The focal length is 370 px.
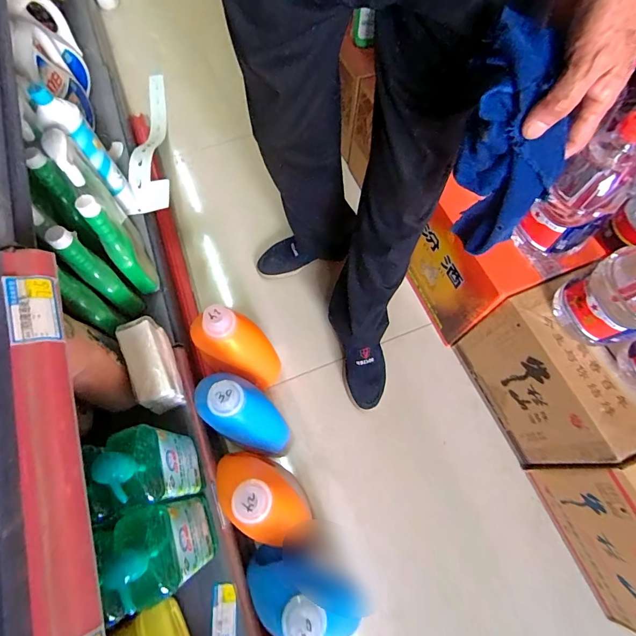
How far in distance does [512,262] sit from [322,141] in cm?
41.0

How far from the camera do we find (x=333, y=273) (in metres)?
0.990

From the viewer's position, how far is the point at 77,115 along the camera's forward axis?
641 mm

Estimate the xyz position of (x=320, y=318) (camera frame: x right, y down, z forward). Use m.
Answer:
(0.006, 0.001, 0.945)

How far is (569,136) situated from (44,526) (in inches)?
20.46

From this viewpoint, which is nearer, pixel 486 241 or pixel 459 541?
pixel 486 241

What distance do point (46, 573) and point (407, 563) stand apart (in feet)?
2.290

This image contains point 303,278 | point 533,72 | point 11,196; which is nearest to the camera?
point 533,72

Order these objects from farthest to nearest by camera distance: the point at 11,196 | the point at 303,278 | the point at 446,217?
the point at 303,278 > the point at 446,217 > the point at 11,196

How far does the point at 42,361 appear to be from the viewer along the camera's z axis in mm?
334

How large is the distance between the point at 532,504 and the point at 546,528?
47 millimetres

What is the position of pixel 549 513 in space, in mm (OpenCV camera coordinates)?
(462, 390, 729)

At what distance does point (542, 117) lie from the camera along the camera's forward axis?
0.947 feet

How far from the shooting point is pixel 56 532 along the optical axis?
0.281m

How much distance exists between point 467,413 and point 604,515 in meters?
0.290

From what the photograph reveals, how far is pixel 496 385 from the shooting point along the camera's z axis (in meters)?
0.780

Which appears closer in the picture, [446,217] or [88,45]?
[446,217]

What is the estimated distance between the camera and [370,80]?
34.91 inches

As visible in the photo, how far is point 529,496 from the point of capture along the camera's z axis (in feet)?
2.490

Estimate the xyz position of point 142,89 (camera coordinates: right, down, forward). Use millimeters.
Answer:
(-1118, -1453, 2324)

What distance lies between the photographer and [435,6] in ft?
1.207

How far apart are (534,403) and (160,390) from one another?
657 mm

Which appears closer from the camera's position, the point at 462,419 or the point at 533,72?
the point at 533,72
